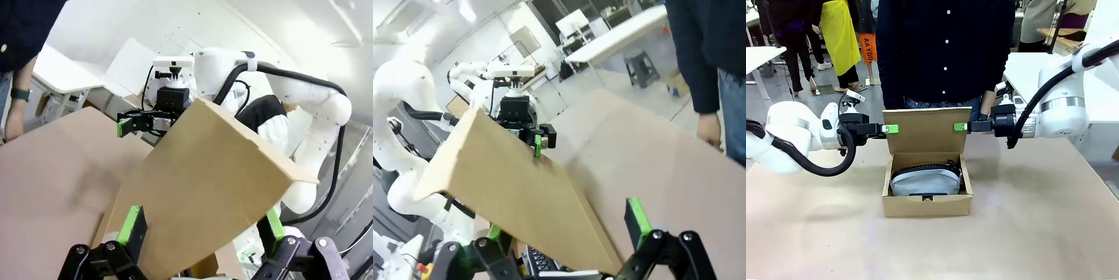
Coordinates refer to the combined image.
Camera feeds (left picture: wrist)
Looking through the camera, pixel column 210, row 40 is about 9.4 ft away.
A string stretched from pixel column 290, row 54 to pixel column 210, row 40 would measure 4.2 ft.
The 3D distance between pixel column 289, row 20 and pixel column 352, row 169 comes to 7.6 ft.
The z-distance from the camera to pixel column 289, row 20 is 6.8 ft.
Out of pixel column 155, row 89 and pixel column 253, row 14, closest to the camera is pixel column 155, row 89.
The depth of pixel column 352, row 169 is 8.2 ft.
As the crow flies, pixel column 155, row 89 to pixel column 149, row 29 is 9.3 ft.
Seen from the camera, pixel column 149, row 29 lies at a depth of 9.0 ft.
